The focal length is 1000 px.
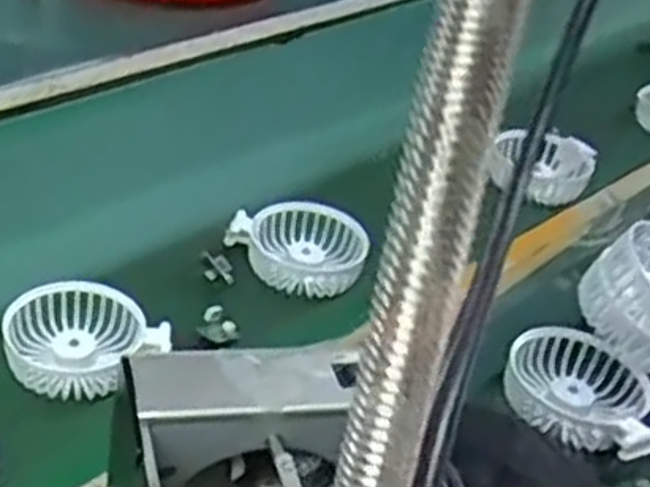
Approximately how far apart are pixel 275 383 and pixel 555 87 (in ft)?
3.045

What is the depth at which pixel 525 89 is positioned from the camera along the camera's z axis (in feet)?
4.381

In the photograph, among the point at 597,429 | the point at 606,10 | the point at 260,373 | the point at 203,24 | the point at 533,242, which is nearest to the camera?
the point at 260,373

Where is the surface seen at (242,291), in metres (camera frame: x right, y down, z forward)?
(-0.058, 0.034, 0.709)

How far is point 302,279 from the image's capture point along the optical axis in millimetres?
721

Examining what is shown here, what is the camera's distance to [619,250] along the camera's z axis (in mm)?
644

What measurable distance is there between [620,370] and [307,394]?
31.5 cm

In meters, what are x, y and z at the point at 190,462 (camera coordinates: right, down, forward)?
(-0.058, 0.094, 0.428)

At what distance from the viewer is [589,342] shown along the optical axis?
26.88 inches

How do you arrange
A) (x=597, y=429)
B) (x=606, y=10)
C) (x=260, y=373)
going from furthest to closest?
(x=606, y=10)
(x=597, y=429)
(x=260, y=373)

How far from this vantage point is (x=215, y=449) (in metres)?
0.428

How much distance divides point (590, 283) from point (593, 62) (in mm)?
605

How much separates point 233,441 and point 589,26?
106.7 centimetres

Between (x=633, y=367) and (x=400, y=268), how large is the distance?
0.580 meters

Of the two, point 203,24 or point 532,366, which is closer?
point 532,366

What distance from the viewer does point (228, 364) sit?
1.428ft

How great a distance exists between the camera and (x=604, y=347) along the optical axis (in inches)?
26.59

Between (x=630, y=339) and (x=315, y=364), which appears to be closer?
(x=315, y=364)

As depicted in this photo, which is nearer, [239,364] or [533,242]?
[239,364]

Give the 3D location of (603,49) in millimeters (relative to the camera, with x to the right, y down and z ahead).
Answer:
(317, -223, 1194)

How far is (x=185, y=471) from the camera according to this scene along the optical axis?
16.90 inches

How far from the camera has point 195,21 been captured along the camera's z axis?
1139 mm

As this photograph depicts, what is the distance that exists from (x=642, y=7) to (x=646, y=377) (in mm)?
730
